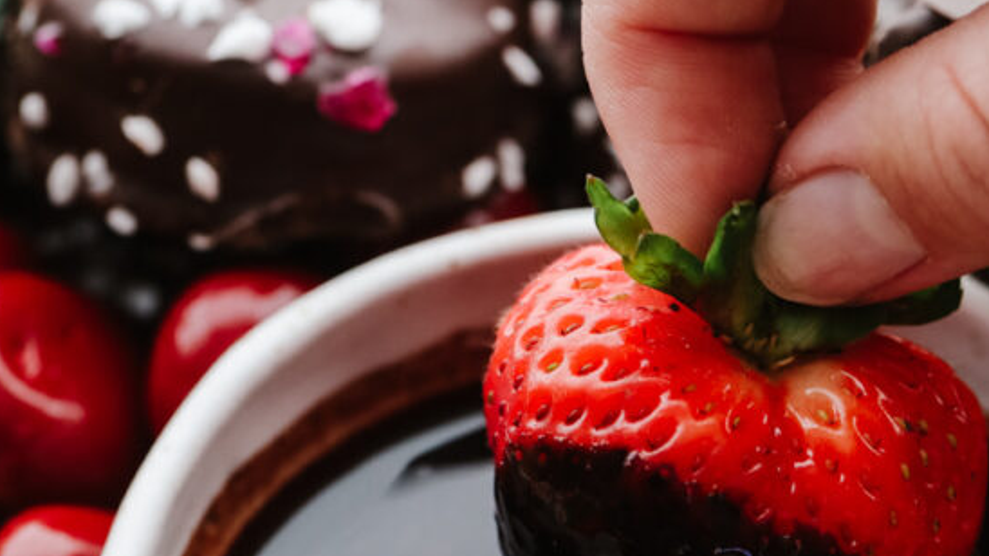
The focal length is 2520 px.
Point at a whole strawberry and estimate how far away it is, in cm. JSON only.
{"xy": [713, 499], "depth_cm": 17.3}
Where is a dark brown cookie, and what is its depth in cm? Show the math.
Pixel: (260, 47)
Endpoints: (26, 0), (538, 105)
Apparent size = sqrt((538 - 26)**2 + (105 - 0)**2) = 523 px
Real size ~ 4.8 cm
Depth = focal length * real size / apparent size = 2520 * 4.8 / 523 = 23.1 cm
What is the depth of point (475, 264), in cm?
21.7
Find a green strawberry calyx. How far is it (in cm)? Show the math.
Pixel: (742, 286)
Endpoints: (598, 231), (933, 322)
Apparent size = sqrt((933 - 598)**2 + (322 - 231)**2) = 347 px
Real size ~ 2.4 cm
Depth = focal length * real size / apparent size = 2520 * 2.4 / 347 = 17.4 cm
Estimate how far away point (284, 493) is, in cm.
21.8
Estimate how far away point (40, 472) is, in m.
0.238
